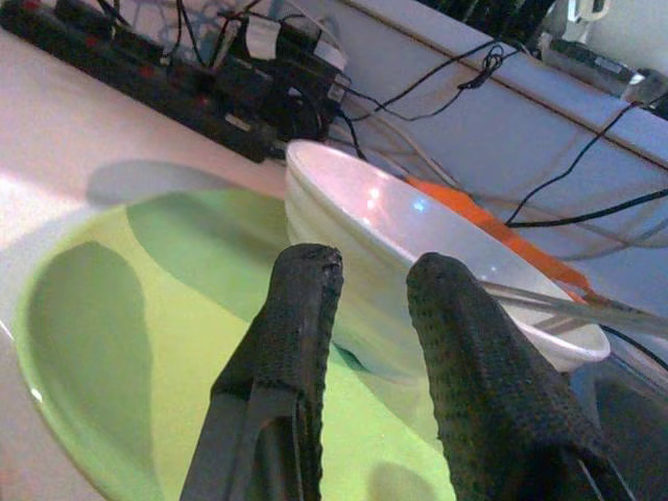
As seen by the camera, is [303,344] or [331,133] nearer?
[303,344]

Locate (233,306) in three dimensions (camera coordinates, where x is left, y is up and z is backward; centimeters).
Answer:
(4.5, -2.4, -18.2)

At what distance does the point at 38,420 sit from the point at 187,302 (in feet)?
0.215

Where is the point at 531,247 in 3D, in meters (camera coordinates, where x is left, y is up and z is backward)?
(-0.201, 0.004, -0.432)

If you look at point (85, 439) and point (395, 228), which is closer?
point (85, 439)

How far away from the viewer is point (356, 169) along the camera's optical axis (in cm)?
24.8

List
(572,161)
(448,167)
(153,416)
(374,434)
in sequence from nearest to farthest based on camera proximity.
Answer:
(153,416), (374,434), (572,161), (448,167)

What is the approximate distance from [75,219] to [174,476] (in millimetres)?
135

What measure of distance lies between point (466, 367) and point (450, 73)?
0.584 m

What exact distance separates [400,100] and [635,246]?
0.356 m

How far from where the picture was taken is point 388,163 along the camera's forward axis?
61.8 centimetres

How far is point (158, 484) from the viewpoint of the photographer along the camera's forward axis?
0.100 meters

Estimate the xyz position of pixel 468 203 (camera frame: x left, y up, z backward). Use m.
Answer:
(-0.141, 0.052, -0.450)

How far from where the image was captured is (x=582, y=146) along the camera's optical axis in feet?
1.641

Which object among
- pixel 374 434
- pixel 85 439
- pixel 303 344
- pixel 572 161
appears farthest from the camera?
pixel 572 161

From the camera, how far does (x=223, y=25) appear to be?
1.973 ft

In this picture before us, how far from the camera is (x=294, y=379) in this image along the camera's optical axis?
0.199ft

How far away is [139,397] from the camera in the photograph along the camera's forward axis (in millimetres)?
119

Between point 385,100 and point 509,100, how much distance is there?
0.174m

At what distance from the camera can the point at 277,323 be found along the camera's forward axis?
7.0 cm

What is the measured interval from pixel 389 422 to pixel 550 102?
0.491m

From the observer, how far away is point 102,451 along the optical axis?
97 millimetres

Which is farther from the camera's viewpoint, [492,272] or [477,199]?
[477,199]
